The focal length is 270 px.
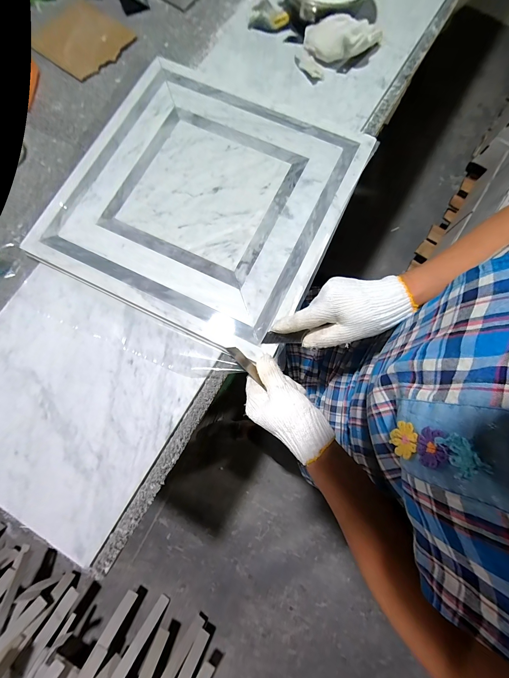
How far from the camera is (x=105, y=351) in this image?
371 millimetres

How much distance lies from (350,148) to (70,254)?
0.46 m

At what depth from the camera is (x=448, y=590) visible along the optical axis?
170 millimetres

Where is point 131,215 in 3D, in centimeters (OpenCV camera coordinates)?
(-18.4, -18.4, 39.8)

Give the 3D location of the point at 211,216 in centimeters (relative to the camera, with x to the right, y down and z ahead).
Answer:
(-6.4, -18.2, 39.7)

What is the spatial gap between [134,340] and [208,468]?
0.89 meters

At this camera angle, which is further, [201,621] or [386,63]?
[201,621]

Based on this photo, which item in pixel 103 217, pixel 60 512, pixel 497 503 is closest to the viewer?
pixel 497 503

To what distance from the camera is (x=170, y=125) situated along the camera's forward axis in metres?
0.44

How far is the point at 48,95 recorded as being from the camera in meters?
0.49

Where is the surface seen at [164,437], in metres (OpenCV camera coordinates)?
(-0.118, 0.129, 0.348)

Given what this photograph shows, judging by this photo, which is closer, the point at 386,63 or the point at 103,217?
the point at 103,217

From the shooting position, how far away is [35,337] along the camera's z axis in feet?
1.24

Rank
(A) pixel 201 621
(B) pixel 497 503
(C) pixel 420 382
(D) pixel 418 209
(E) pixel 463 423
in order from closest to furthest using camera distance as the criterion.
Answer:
(B) pixel 497 503 → (E) pixel 463 423 → (C) pixel 420 382 → (A) pixel 201 621 → (D) pixel 418 209

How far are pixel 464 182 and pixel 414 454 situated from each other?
171.0 centimetres

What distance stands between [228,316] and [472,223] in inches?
40.90

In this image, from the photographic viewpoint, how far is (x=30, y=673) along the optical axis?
2.681 ft

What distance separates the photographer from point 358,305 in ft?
0.95

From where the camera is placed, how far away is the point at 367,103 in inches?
17.93

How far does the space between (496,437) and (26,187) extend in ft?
2.21

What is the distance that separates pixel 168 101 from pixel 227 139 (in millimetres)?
129

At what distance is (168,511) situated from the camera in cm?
109.1
